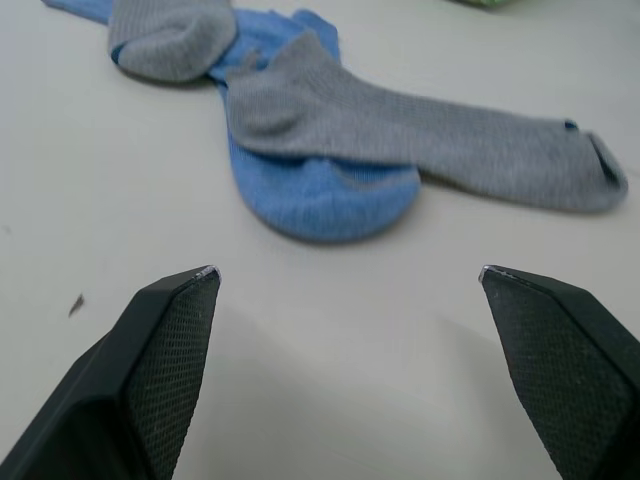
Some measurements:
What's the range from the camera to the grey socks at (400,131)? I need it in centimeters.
~19.5 cm

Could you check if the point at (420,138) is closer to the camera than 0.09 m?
No

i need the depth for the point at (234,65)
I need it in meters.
~0.218 m

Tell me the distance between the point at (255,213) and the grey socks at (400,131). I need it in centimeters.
~8.8 cm

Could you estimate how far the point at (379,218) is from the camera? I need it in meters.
~0.153 m

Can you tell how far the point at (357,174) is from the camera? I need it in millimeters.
~173 mm

